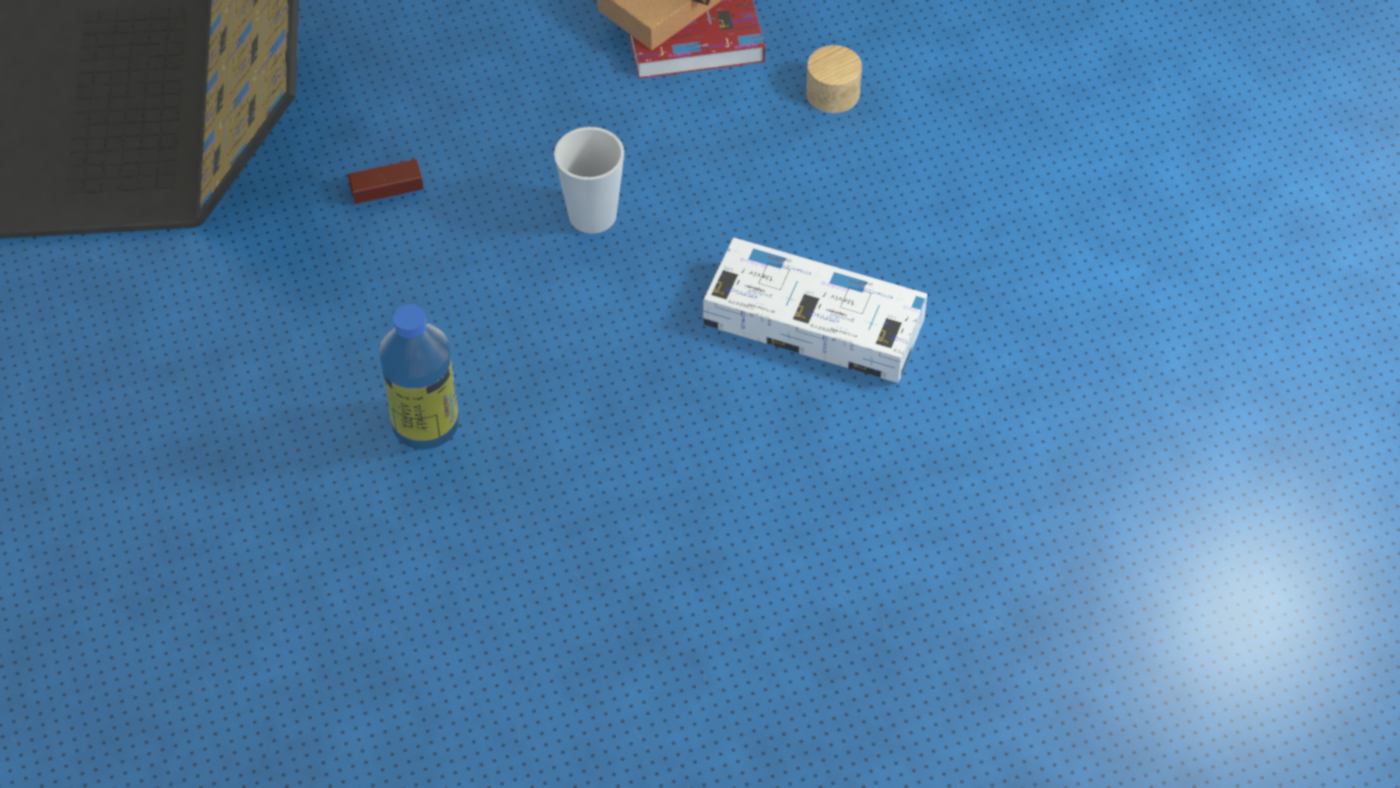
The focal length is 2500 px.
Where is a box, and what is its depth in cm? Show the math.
Position in the image: (815, 309)
Endpoints: (714, 279), (915, 339)
Size in pixels = √((915 - 714)² + (339 - 279)²) = 210 px
Real size ≈ 21.0 cm
Depth = focal length × real size / size in pixels = 2500 × 21.0 / 210 = 250.0 cm
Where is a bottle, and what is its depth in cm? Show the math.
Position in the image: (419, 380)
Endpoints: (384, 381), (452, 371)
Size in pixels = √((452 - 384)² + (381 - 371)²) = 69 px
Real size ≈ 6.4 cm
Depth = focal length × real size / size in pixels = 2500 × 6.4 / 69 = 231.9 cm
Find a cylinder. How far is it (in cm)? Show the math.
Position in the image: (833, 79)
Endpoints: (832, 112), (835, 46)
Size in pixels = √((835 - 832)² + (112 - 46)²) = 66 px
Real size ≈ 7.1 cm
Depth = focal length × real size / size in pixels = 2500 × 7.1 / 66 = 268.9 cm
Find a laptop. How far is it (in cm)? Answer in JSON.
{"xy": [135, 108], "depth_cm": 267.0}
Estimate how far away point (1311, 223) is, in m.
2.593
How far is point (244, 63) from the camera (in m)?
2.586
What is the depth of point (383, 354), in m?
2.341
